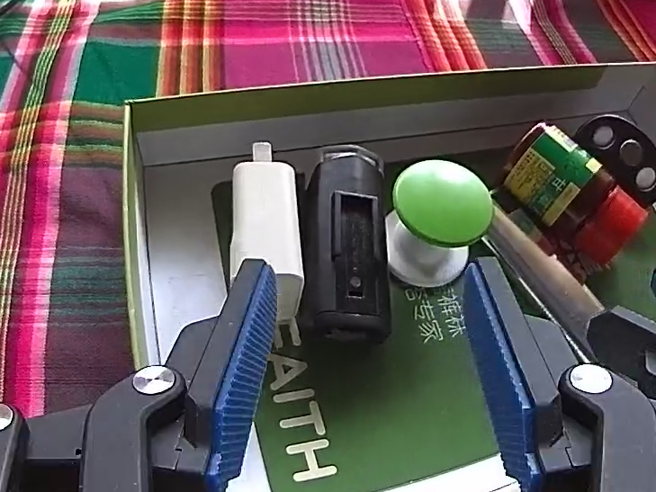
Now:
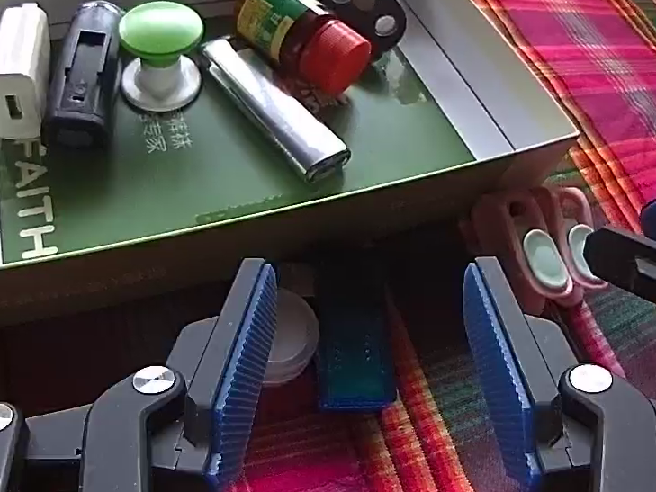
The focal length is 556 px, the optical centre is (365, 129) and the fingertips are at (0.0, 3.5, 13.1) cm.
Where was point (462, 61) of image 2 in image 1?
out of view
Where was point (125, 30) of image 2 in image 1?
[405, 203]
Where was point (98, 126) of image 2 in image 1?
[380, 328]
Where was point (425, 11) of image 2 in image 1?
out of view
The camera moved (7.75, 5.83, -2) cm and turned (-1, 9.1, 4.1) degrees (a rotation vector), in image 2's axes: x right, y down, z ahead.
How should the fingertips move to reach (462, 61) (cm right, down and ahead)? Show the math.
Same point in image 1: out of view, so can't triangulate
Estimated depth: about 27.0 cm
Right of the camera = (x - centre x) * depth / focal length = (462 - 365) * 27.0 / 556 = 4.7 cm
Down from the camera = (y - centre y) * depth / focal length = (61 - 129) * 27.0 / 556 = -3.3 cm
Offset = (right, down, depth) - fingertips = (4.7, -3.3, 27.0) - (0.0, 3.5, 13.1) = (4.7, -6.8, 13.9) cm
Between the fingers? no
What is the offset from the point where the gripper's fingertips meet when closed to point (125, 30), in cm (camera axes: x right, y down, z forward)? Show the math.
Same point in image 1: (405, 203)
Lens distortion: too large to triangulate
Estimated depth: about 19.3 cm
Right of the camera: about -9.0 cm
Down from the camera: about -3.8 cm
Offset = (right, down, depth) - fingertips = (-9.0, -3.8, 19.3) - (0.0, 3.5, 13.1) = (-9.0, -7.3, 6.2) cm
Between the fingers? no
